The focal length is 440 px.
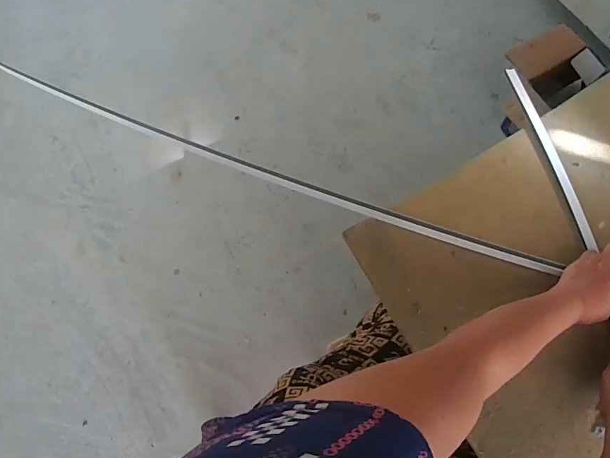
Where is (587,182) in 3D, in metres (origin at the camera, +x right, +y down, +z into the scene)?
(0.412, -0.048, 0.536)

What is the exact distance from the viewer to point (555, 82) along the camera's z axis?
1.09 meters

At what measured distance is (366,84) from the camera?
1.34 m

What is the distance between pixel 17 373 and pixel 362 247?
44.70 inches

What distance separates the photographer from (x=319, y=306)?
110.5 cm

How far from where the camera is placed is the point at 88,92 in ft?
4.38

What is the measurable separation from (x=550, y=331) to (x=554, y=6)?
69.88 inches

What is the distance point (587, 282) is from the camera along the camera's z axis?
437mm

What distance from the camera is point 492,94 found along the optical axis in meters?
1.30

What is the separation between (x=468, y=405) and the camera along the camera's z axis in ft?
0.86

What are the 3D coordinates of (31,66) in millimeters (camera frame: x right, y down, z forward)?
(-1155, -607, 1452)

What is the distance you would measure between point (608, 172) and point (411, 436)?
1.843ft

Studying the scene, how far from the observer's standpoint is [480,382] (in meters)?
0.28

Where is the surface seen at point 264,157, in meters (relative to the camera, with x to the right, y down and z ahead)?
(-0.119, -0.205, 1.243)

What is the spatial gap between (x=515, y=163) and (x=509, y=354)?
12.88 inches

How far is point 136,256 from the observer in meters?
1.17

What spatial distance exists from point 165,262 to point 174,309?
137mm

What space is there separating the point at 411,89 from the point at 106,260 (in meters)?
1.09
